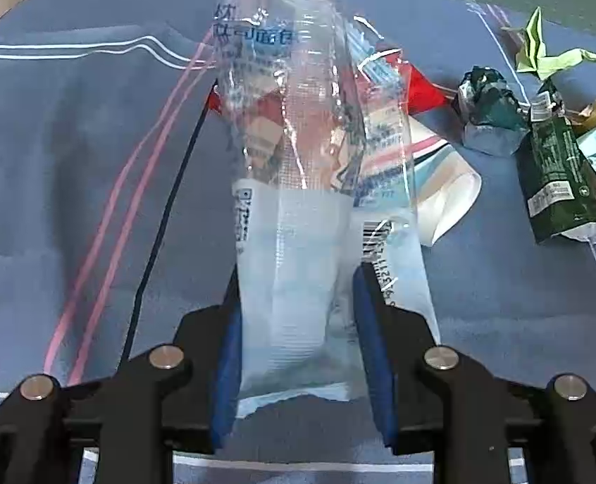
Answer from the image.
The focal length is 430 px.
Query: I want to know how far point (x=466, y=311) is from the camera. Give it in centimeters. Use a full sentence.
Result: Seen from the camera, point (x=466, y=311) lies at a depth of 22.2 cm.
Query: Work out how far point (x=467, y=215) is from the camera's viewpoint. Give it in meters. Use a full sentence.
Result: From where the picture was taken, point (x=467, y=215) is about 0.265 m away.
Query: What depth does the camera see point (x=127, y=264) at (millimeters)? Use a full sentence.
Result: Relative to the camera, point (x=127, y=264) sits at a depth of 220 mm.
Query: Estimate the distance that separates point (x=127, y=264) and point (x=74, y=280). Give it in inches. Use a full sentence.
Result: Point (x=74, y=280) lies at a distance from point (x=127, y=264) of about 1.2 in.
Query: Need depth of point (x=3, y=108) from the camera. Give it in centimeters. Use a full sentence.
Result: The camera is separated from point (x=3, y=108) by 28.2 cm.
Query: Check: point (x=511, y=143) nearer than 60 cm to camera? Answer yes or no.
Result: yes
